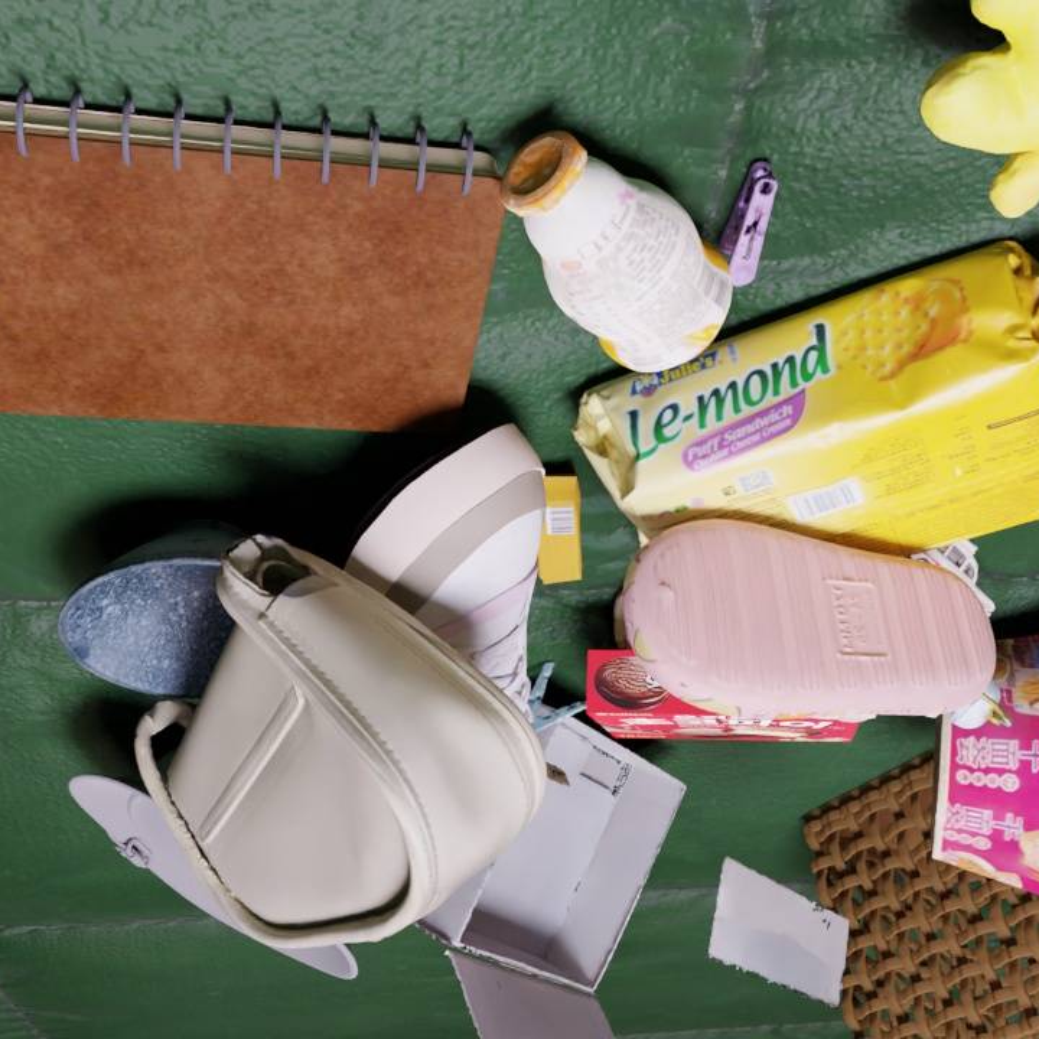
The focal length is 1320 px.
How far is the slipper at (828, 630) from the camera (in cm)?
64.0
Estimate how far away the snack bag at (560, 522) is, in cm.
71.3
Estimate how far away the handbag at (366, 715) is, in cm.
65.0
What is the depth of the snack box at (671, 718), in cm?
80.2
